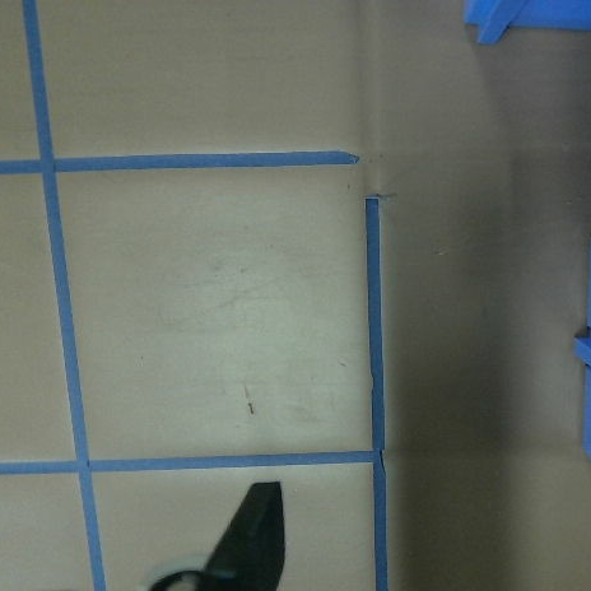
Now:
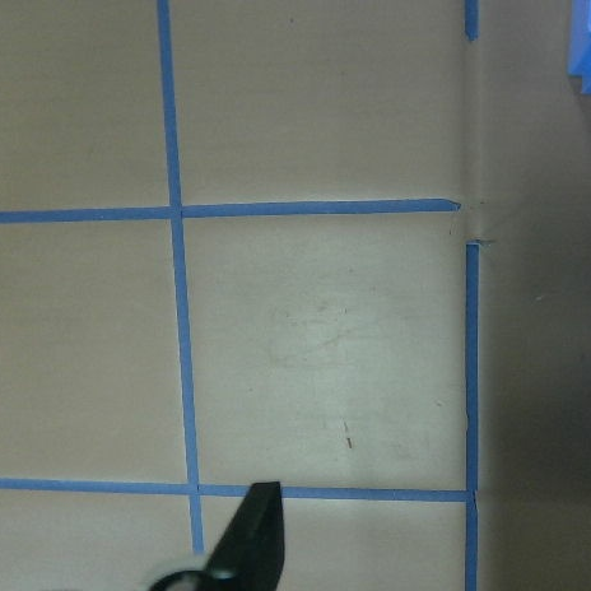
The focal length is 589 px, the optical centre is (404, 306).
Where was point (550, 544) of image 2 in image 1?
[457, 498]
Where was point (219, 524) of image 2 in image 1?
[115, 502]
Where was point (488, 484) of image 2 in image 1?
[395, 443]
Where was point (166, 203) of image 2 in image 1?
[36, 155]
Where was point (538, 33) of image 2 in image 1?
out of view
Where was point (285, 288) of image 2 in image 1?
[175, 247]
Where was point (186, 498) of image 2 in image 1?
[75, 476]
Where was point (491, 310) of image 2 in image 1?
[392, 266]
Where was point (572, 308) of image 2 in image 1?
[473, 263]
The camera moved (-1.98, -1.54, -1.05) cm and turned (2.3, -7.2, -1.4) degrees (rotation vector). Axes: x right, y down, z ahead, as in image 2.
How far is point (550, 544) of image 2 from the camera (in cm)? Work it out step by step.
Same point in image 1: (457, 498)
Lens distortion: small
Without the rotation = (457, 498) rotated by (-2.3, 7.2, 1.4) degrees = (529, 531)
Parallax in x = 529 - 550 = -21 px
Pixels from centre = 529 - 404 = 125 px
Depth = (focal length * move right - pixels from centre * move ahead) / parallax = (589 * (-1.98) - 125 * (-1.05)) / (-21) = (-1166.22 - (-131.25)) / (-21) = -1034.97 / (-21) = 49.3 cm
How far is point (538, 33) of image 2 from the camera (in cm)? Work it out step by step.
Same point in image 1: out of view, so can't triangulate
Estimated depth ~ 43.8 cm
